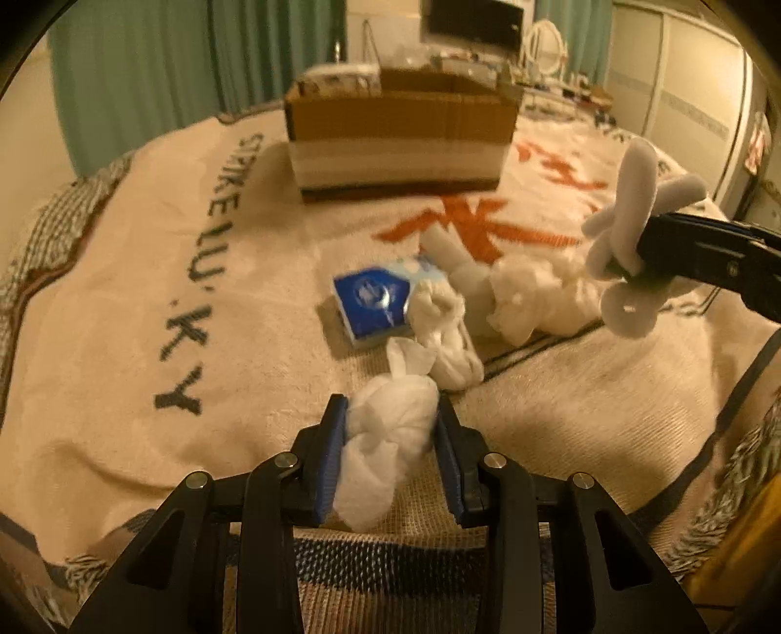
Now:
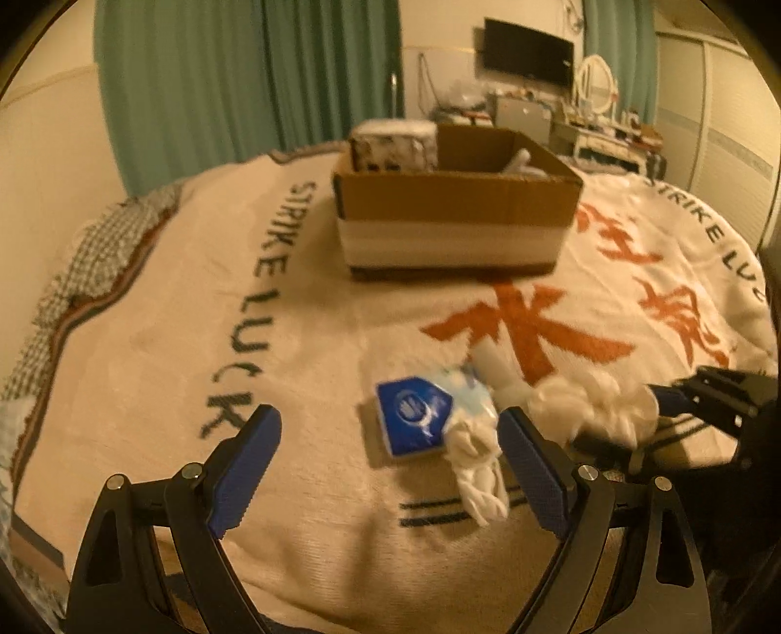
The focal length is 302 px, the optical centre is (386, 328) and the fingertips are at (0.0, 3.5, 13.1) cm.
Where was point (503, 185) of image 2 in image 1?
[442, 103]
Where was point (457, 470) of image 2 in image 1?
[423, 335]
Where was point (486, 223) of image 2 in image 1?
[429, 138]
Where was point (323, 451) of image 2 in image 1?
[285, 346]
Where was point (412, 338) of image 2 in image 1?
[365, 244]
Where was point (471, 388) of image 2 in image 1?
[426, 271]
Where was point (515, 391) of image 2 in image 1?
[470, 269]
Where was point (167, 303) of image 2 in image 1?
[122, 247]
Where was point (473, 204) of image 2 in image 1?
[415, 121]
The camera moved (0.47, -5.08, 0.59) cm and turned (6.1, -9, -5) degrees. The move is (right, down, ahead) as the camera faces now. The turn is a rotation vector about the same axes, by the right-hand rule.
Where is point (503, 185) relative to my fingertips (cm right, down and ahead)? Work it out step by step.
Same point in image 1: (442, 103)
Lens distortion: too large to triangulate
Depth by eye ~ 19.9 cm
Right of the camera ~ 8.9 cm
Down from the camera ~ -10.9 cm
Offset = (right, down, depth) - fingertips = (8.9, -10.9, 19.9) - (0.0, 3.5, 13.1) = (8.9, -14.4, 6.8) cm
Between the fingers? no
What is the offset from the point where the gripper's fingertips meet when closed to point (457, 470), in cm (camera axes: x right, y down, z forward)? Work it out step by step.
Same point in image 1: (423, 335)
Lens distortion: too large to triangulate
Depth by eye ~ 14.0 cm
Right of the camera ~ 3.7 cm
Down from the camera ~ 7.3 cm
Offset = (right, down, depth) - fingertips = (3.7, 7.3, 14.0) - (0.0, 3.5, 13.1) = (3.7, 3.8, 0.9) cm
Between the fingers? no
